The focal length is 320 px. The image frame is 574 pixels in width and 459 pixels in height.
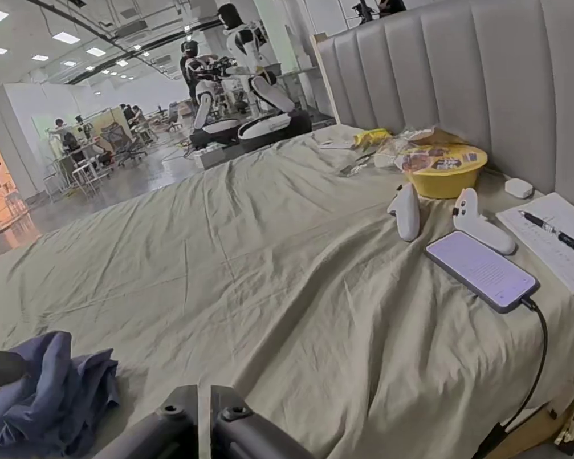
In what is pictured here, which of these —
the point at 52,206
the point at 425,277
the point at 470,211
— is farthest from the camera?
the point at 52,206

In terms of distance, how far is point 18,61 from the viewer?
5.063 m

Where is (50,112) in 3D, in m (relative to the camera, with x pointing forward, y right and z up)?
(5.880, -5.367, 2.956)

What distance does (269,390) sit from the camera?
11.91 inches

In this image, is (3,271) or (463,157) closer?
(463,157)

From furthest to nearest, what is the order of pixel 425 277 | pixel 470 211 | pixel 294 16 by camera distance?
1. pixel 294 16
2. pixel 470 211
3. pixel 425 277

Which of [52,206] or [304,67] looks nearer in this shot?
[304,67]

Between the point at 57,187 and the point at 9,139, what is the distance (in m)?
1.695

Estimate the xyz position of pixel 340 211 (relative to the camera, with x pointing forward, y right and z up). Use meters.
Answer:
(0.623, 0.103, 0.034)

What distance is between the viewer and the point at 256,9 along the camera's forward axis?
5.132 meters

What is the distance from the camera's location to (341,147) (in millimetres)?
977

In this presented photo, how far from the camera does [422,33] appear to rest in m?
0.632

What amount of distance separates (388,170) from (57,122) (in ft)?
25.553

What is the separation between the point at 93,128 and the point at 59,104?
1524mm

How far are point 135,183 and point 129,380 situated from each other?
4363 millimetres

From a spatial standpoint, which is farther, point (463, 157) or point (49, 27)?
point (49, 27)

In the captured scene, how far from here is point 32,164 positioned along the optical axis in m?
5.482

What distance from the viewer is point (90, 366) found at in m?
0.319

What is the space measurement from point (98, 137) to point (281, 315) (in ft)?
21.563

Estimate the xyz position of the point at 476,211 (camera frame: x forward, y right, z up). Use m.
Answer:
(0.443, 0.287, 0.030)

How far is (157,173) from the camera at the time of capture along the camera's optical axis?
4311mm

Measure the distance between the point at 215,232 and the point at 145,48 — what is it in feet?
24.538

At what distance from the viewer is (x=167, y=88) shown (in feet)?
21.556
